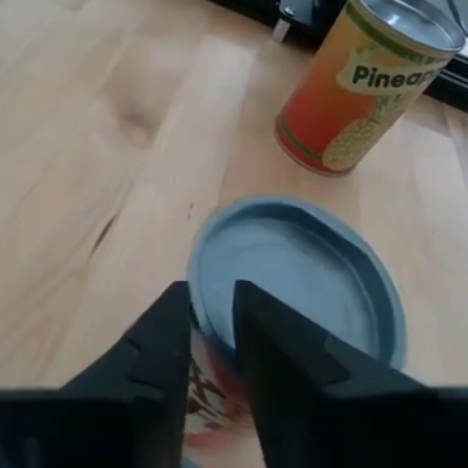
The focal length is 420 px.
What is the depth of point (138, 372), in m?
0.061
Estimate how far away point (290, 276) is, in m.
0.133
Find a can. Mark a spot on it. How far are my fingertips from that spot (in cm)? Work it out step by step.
Where the fingertips would meet: pixel (220, 305), depth ~ 10.9 cm
Can: pixel (393, 39), depth ~ 21.4 cm
Ahead = object depth - fingertip depth = 21.4 - 10.9 = 10.5 cm
Right of the fingertips ~ 9.9 cm
Down from the fingertips ~ -11.7 cm
Total distance = sqrt(ahead**2 + right**2 + down**2) = sqrt(10.5**2 + 9.9**2 + (-11.7)**2) = 18.6 cm
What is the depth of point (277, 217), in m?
0.141
